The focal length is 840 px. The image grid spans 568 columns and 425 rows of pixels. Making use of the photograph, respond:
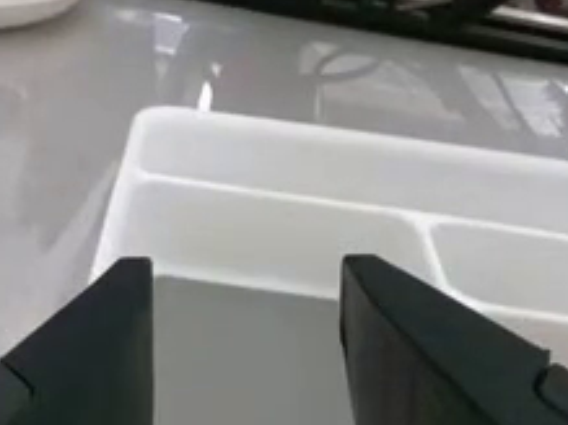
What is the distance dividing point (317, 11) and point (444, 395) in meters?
0.67

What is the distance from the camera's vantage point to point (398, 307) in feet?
0.31

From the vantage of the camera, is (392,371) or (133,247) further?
(133,247)

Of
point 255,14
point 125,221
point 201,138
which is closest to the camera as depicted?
point 125,221

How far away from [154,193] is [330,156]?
3.89 inches

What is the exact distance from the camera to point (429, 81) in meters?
0.65

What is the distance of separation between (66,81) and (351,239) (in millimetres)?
250

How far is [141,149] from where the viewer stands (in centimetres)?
38.3

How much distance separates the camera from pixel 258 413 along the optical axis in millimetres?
308

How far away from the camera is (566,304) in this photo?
38.6 centimetres

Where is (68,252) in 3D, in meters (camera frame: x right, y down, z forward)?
(-0.097, 0.018, 0.371)

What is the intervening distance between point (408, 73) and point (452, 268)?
312 mm

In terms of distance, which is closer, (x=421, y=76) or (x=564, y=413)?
(x=564, y=413)

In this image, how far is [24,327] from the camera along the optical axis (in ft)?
1.06

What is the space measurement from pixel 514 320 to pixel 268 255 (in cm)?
10.5

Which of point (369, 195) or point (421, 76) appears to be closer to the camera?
point (369, 195)

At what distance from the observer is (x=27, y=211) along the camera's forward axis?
1.286 ft

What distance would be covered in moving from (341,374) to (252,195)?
8.1cm

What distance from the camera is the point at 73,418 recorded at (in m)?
0.07

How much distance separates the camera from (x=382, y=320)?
9.3 centimetres

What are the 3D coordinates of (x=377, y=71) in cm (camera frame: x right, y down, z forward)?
(6.9, -10.7, 64.4)

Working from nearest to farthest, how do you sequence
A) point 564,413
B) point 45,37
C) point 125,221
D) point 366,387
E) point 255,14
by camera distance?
1. point 564,413
2. point 366,387
3. point 125,221
4. point 45,37
5. point 255,14

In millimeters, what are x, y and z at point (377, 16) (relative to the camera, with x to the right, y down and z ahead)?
(78, -169, 729)
